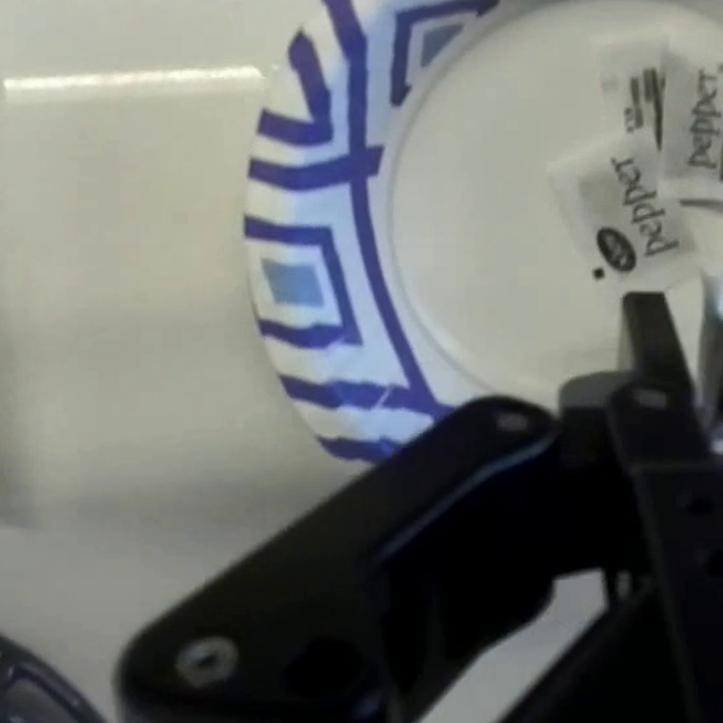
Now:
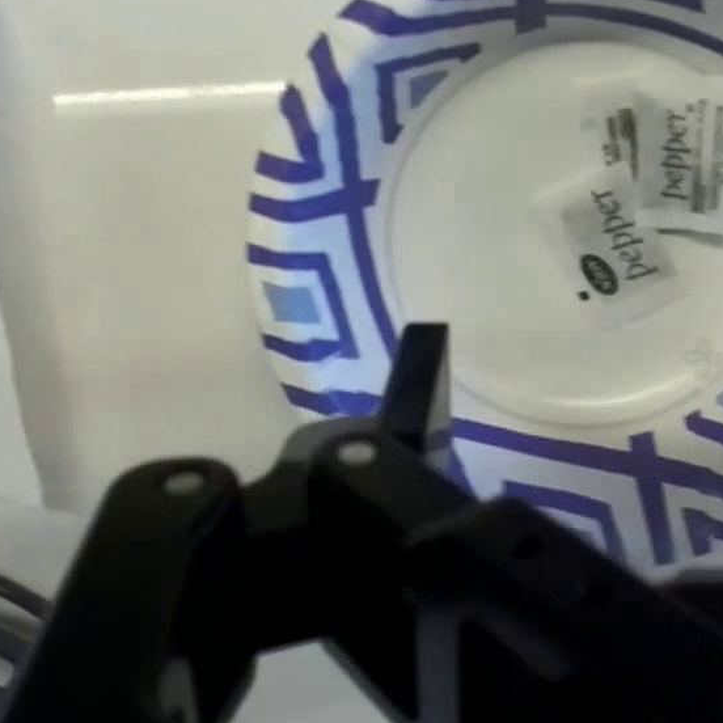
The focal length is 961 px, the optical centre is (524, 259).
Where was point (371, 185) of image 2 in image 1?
[376, 152]
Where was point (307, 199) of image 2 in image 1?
[313, 165]
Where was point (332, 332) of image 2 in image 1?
[334, 315]
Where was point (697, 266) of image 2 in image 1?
[718, 240]
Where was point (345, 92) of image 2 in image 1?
[362, 42]
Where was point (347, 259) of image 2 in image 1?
[350, 234]
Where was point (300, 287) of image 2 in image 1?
[303, 265]
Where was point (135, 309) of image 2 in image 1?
[99, 295]
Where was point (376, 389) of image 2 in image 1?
[385, 377]
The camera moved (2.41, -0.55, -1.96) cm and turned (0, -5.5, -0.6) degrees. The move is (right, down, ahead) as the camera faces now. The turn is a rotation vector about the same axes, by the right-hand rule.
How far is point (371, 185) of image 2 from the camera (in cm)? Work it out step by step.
Match in image 1: (376, 152)
Lens distortion: small
Without the rotation = (376, 152) rotated by (0, 5.5, 0.6) degrees = (470, 152)
Parallax in x = 470 - 371 = 99 px
Pixels from centre = 470 - 524 = -54 px
Depth = (focal length * move right - pixels from centre * move ahead) / parallax = (961 * 2.41 - (-54) * (-1.96)) / 99 = (2316.01 - 105.84) / 99 = 2210.17 / 99 = 22.3 cm
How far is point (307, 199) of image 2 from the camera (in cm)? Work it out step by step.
Match in image 1: (313, 165)
Lens distortion: small
Without the rotation = (313, 165) rotated by (0, 5.5, 0.6) degrees = (409, 165)
Parallax in x = 409 - 307 = 102 px
Pixels from centre = 409 - 524 = -115 px
Depth = (focal length * move right - pixels from centre * move ahead) / parallax = (961 * 2.41 - (-115) * (-1.96)) / 102 = (2316.01 - 225.4) / 102 = 2090.61 / 102 = 20.5 cm
